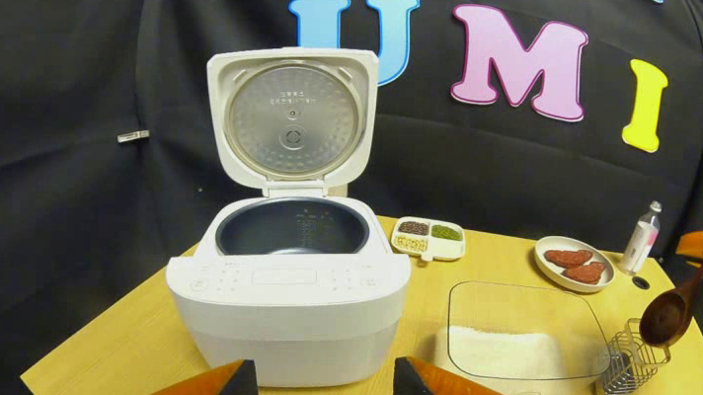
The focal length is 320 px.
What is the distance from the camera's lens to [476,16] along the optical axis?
23.45 inches

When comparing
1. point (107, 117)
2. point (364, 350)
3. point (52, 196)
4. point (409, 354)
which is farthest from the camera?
point (107, 117)

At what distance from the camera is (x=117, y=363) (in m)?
0.282

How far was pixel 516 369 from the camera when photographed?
30.6 cm

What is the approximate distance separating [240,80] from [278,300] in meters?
0.340

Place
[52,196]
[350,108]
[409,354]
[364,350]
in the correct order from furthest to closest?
[52,196] → [350,108] → [409,354] → [364,350]

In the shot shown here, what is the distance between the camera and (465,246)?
2.145ft

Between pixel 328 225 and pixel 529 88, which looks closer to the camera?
pixel 328 225

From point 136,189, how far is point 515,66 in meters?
1.124

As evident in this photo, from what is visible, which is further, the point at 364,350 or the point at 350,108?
the point at 350,108

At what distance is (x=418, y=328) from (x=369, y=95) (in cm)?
38.2

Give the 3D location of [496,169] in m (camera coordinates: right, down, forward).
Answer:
(0.360, -0.085, 0.725)

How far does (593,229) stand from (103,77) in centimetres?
144.2

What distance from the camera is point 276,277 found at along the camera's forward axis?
23.2 cm

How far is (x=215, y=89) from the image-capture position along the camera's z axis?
389mm

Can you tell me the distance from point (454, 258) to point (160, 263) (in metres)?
0.939

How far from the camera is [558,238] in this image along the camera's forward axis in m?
0.623

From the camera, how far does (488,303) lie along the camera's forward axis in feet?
1.518

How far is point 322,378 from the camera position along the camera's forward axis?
271mm

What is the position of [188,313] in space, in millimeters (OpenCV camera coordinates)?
(-135, 108, 220)

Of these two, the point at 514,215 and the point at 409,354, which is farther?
the point at 514,215

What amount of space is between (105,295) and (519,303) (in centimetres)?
109.5

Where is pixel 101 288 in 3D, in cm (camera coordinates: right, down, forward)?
(-76.2, 30.3, 70.1)
